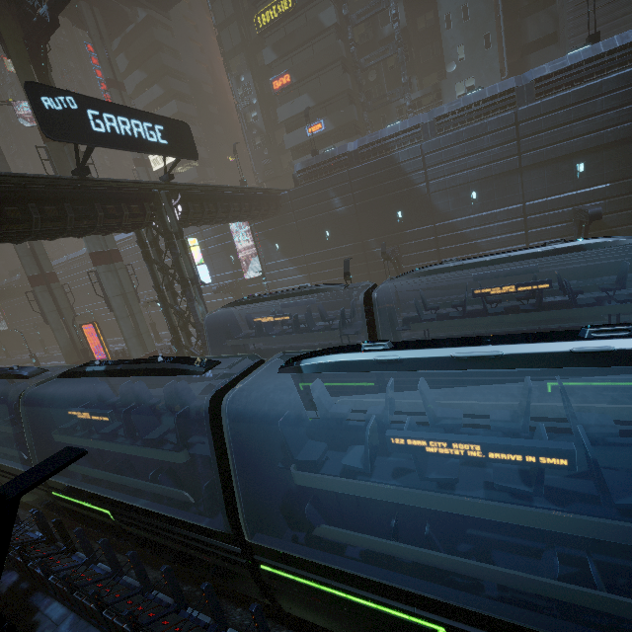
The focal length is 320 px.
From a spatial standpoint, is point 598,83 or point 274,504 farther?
point 598,83

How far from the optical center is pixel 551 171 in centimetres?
2097

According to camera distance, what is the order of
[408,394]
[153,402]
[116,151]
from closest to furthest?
[153,402], [408,394], [116,151]

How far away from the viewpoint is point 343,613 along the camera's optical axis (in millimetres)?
5309

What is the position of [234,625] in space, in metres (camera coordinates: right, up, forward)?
(-1.75, -6.64, 6.78)

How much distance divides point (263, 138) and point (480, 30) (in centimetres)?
2509

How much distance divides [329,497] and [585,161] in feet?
83.3

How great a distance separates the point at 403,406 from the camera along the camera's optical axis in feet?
20.7

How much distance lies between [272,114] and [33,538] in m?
45.2

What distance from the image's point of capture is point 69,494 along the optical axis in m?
9.27

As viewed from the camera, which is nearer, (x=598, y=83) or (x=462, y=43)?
(x=598, y=83)

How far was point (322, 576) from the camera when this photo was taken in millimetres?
5223

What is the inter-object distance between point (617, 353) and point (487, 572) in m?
3.11

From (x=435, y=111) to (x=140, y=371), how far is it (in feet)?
85.7

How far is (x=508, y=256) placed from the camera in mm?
9328

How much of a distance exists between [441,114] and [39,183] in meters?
24.6

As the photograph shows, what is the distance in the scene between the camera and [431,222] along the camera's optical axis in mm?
25078

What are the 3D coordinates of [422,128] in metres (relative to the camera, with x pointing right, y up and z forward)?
(7.92, 13.95, 23.56)

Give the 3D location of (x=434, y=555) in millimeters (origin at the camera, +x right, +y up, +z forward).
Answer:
(1605, -3256, 4297)

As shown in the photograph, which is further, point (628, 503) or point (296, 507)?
point (296, 507)

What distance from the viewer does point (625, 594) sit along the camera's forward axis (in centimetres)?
405

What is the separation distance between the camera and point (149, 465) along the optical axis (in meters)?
10.2

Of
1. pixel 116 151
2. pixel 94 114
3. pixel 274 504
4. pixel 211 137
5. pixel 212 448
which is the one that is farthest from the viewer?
pixel 116 151
